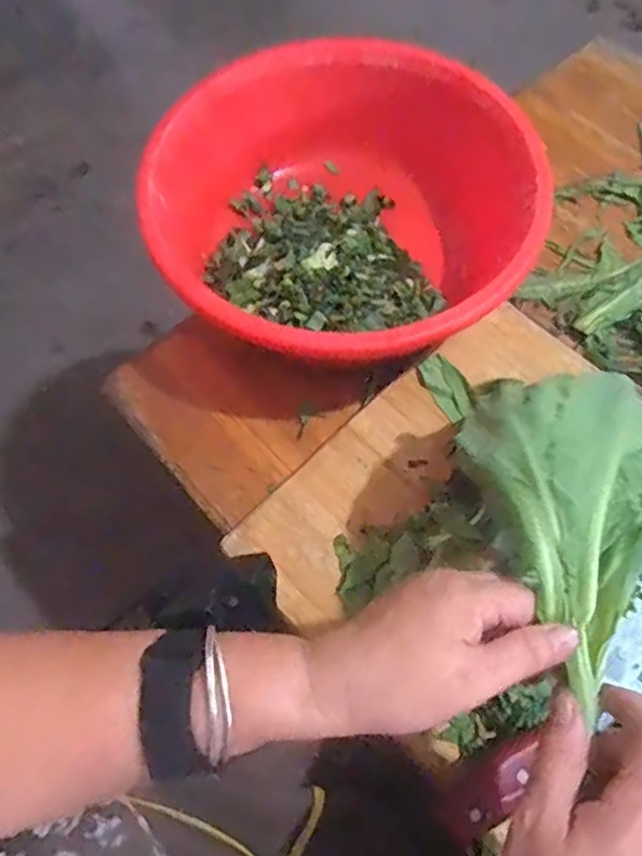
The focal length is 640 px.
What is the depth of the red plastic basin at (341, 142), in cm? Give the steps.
Edges: (135, 198), (553, 198)
Actual span: about 33.3 cm
Apparent span = 553 - 135 = 418 px
Depth = focal length * actual span / apparent span = 640 * 33.3 / 418 = 51.0 cm
